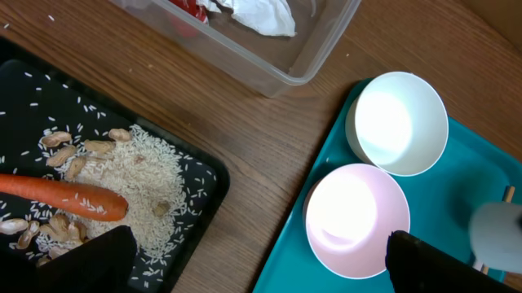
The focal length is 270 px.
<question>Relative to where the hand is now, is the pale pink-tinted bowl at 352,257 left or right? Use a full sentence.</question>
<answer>With respect to the fingers, the pale pink-tinted bowl at 352,257 is located on the right.</answer>
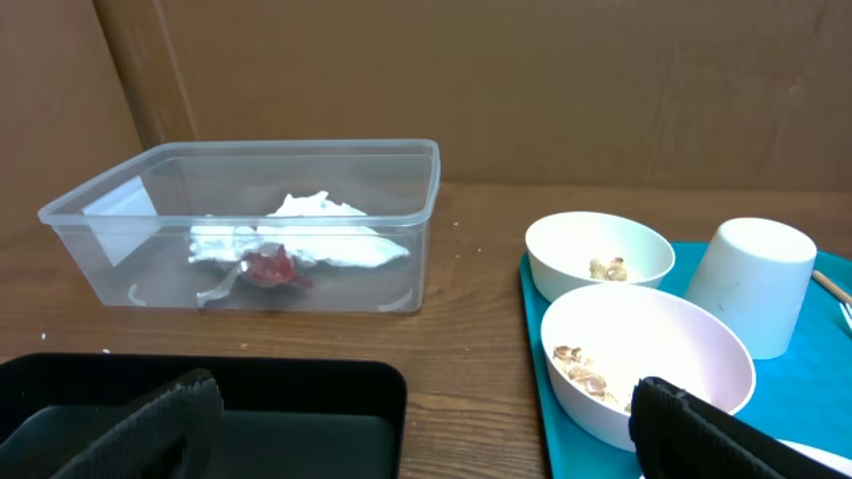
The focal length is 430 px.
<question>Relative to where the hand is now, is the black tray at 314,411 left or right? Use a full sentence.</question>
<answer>With respect to the fingers, the black tray at 314,411 is located on the left.</answer>
